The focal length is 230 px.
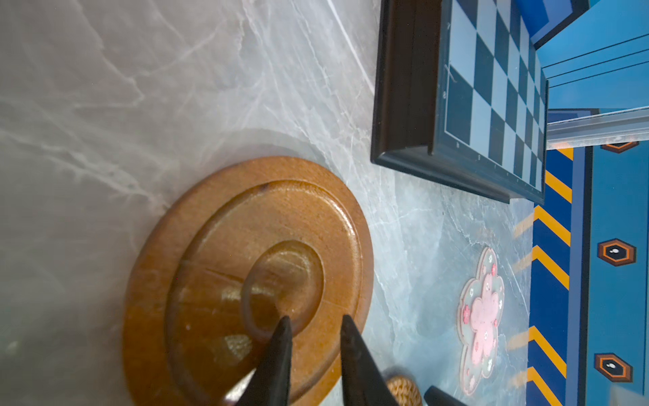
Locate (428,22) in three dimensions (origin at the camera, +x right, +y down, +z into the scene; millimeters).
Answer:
(60, -89, 122)

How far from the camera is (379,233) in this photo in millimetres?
147

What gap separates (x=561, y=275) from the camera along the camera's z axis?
471mm

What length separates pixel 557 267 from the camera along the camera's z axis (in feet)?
1.560

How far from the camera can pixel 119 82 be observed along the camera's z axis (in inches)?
2.68

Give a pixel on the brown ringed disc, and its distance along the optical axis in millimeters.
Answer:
(246, 246), 86 millimeters

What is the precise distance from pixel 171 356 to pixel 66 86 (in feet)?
0.260

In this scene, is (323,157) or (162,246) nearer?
(162,246)

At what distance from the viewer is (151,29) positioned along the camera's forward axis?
0.073m

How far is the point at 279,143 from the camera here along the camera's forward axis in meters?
0.101

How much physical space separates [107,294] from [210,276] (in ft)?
0.092

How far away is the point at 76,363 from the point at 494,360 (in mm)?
420

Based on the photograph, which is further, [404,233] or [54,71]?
[404,233]

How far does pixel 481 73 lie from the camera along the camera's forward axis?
0.151m

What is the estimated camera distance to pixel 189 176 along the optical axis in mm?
80

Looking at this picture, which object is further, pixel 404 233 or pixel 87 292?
pixel 404 233

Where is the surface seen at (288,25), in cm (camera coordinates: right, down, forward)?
(-1.3, -7.4, 10.3)

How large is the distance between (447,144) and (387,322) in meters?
0.114
